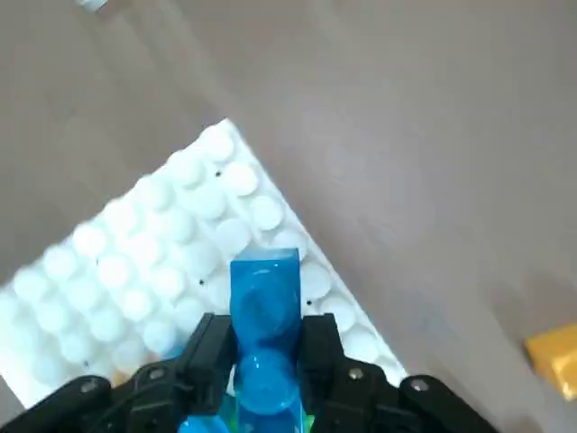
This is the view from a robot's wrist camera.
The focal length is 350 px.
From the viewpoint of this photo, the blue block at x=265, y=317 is 13 centimeters away.
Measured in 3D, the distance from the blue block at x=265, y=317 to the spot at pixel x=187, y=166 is 17 centimeters.
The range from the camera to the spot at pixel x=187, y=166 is 26 centimeters.
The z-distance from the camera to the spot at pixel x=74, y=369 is 29 centimeters.
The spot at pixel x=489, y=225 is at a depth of 29 centimeters.
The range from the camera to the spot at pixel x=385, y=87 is 28 centimeters.
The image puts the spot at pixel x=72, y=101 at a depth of 30 centimeters.
